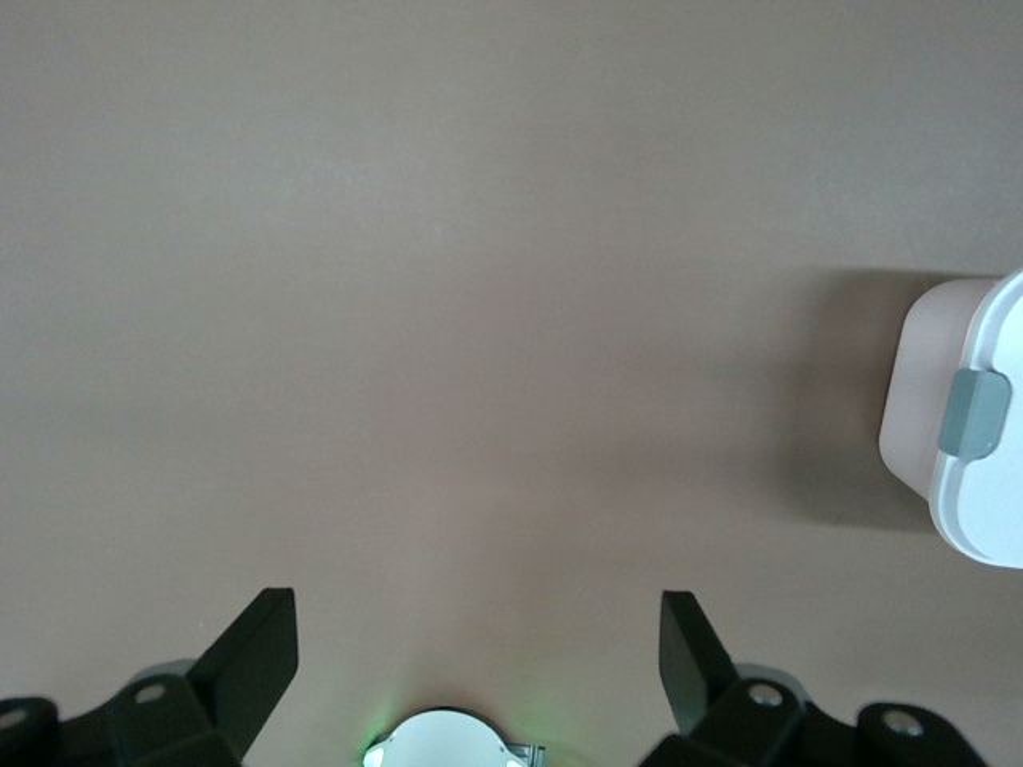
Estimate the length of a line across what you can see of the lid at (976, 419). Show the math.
Actual size ≈ 18.9 cm
Edge pixels: (976, 313), (976, 558)
Apparent size = 558 − 313 = 245 px
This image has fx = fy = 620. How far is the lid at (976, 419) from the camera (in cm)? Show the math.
Distance = focal length × actual size ÷ apparent size = 620 × 18.9 ÷ 245 = 47.8 cm
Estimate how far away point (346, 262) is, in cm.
59.5
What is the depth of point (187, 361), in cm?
62.2
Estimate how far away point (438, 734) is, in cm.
67.7
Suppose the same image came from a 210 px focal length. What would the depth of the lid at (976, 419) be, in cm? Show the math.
Distance = focal length × actual size ÷ apparent size = 210 × 18.9 ÷ 245 = 16.2 cm
